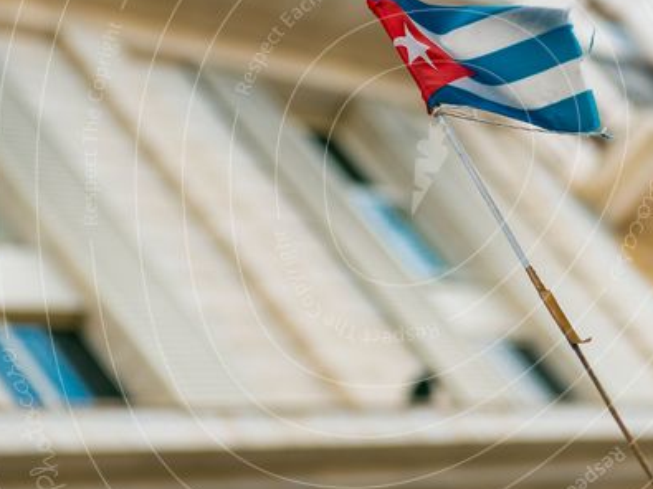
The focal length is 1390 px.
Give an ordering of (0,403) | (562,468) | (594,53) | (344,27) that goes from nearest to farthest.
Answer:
(0,403) → (562,468) → (344,27) → (594,53)

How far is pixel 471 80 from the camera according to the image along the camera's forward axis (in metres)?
8.89

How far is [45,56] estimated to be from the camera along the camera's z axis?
13.4 meters

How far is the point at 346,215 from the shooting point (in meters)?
14.3

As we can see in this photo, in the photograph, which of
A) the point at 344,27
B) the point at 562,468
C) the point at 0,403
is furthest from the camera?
the point at 344,27

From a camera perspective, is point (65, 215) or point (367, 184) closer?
point (65, 215)

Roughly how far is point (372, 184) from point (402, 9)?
6.79 meters

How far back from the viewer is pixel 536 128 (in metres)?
8.95

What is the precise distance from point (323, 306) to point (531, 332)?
3154 mm

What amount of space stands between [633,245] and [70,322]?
26.0ft

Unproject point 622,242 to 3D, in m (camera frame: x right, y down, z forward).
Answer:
(3.65, -0.03, 17.00)

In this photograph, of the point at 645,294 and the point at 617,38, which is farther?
the point at 617,38

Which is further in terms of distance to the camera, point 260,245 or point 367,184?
point 367,184

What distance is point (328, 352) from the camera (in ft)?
41.5

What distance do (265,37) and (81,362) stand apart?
15.4 ft

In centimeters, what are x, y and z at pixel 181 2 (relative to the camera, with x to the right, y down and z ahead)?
(-148, -248, 1434)

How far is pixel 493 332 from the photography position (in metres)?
14.9

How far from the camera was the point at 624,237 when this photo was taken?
17060mm

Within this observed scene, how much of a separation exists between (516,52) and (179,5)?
6.14m

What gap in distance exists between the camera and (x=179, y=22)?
14.5m

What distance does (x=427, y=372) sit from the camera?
13364 mm

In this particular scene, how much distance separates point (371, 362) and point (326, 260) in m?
1.22

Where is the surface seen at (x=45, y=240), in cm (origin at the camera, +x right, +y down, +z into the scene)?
(-241, -4, 1221)
